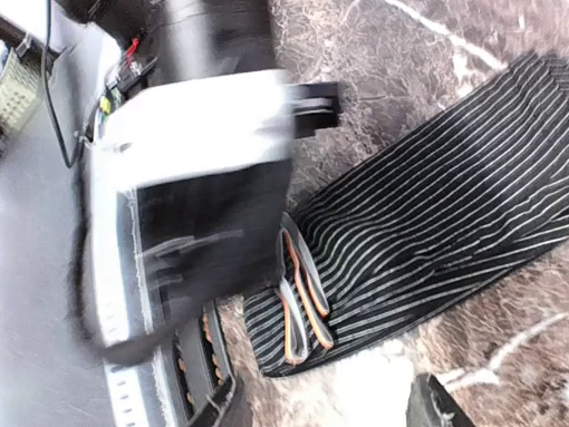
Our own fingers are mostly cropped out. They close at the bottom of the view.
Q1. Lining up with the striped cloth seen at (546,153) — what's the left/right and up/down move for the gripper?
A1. 11.2 cm right, 4.2 cm up.

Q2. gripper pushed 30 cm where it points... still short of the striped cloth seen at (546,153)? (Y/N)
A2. N.

